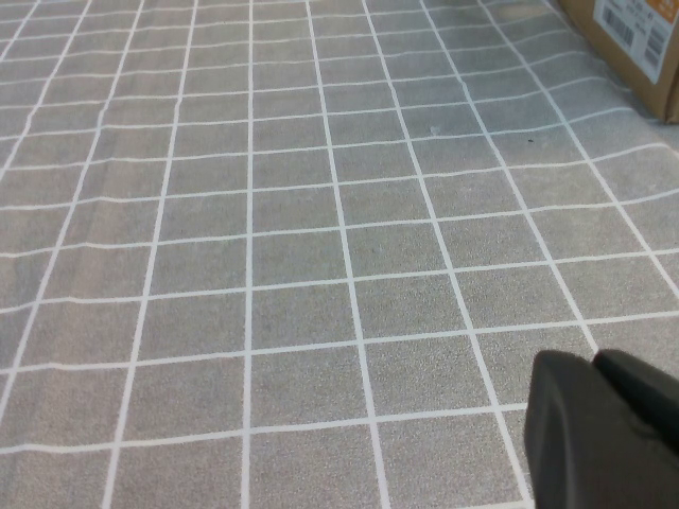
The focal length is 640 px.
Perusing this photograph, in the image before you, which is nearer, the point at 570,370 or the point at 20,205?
the point at 570,370

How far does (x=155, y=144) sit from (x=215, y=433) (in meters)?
0.23

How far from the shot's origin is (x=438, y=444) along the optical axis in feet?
0.81

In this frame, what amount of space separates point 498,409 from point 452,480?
0.122 ft

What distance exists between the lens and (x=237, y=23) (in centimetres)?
56.4

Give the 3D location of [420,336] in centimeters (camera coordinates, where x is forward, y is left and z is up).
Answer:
(28.8, -3.8, -3.0)

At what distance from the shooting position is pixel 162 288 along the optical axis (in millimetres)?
321

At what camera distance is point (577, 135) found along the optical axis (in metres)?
0.40

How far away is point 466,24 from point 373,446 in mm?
398

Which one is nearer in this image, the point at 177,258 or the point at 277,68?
the point at 177,258

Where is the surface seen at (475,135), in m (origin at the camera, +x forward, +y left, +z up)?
(0.408, -0.088, 0.085)

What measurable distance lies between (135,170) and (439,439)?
0.850ft

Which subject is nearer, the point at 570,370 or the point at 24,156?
the point at 570,370

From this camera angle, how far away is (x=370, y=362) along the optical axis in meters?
0.28

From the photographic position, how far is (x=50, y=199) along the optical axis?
1.260ft

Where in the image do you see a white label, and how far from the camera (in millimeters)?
[637,25], 414 millimeters

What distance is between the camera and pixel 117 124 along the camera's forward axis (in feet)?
1.47

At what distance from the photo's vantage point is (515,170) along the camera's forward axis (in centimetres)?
37.7
